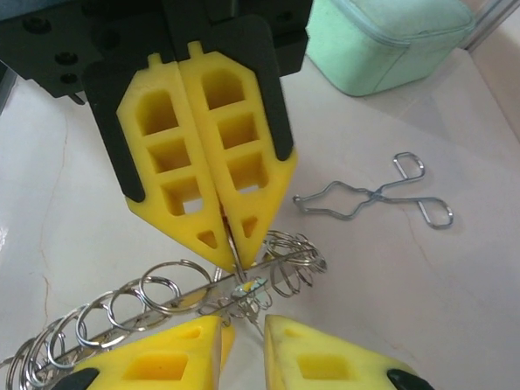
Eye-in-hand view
(1) Which way and how far, on each of its three axes, should the hand travel to reach the mint-green pouch in millimeters? Use signs: + is right and down and forward.
Solution: 152, -64, 378
